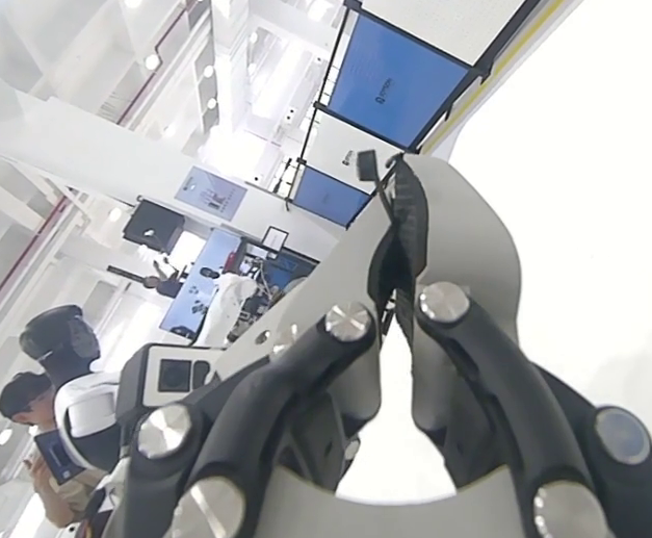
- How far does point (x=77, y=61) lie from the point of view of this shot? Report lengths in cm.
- 641.0cm
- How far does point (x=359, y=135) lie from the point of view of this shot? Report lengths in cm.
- 421.2cm
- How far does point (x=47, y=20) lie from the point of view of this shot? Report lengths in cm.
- 585.6cm
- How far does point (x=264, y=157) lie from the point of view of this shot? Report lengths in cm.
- 708.2cm
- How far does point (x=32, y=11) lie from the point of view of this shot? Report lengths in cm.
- 561.8cm
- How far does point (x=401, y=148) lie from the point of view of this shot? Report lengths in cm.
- 410.6cm
